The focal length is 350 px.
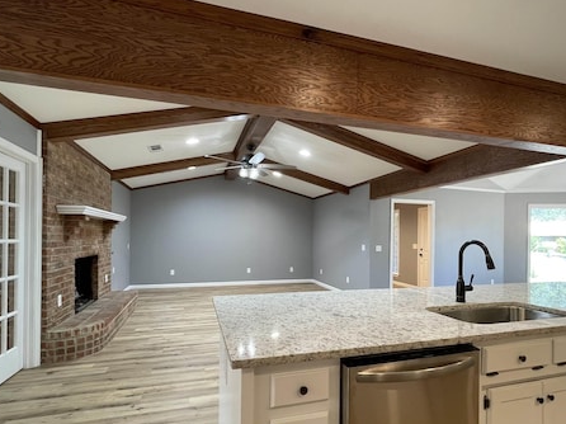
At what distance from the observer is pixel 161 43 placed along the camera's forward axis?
5.26 ft

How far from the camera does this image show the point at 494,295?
2323 millimetres

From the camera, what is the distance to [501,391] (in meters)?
1.40

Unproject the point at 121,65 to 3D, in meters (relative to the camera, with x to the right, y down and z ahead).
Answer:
(-0.67, -0.61, 1.55)

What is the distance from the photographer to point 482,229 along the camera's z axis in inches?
289

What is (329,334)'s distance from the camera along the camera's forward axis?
1.40m

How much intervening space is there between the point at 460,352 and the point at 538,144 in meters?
1.65

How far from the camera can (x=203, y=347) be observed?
391 centimetres

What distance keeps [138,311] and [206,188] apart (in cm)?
363

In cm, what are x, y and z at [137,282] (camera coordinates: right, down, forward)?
(-327, 163, 802)

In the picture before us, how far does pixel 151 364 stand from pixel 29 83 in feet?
9.02

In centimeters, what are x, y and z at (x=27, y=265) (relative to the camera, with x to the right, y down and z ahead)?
(-235, 51, 335)

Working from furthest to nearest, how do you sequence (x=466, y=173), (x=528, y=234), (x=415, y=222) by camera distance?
(x=415, y=222)
(x=528, y=234)
(x=466, y=173)

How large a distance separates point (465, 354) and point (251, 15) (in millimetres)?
1785

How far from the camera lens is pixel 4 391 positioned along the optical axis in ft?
9.18

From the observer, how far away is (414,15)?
1650 mm

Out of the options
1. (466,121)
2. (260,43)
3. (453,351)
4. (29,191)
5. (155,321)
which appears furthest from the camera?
(155,321)

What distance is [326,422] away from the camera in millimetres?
1208

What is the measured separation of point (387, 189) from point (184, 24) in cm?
479

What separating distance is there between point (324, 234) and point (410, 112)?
22.1ft

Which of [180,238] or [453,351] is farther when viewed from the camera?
[180,238]

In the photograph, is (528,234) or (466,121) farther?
(528,234)

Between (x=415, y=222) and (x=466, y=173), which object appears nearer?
(x=466, y=173)
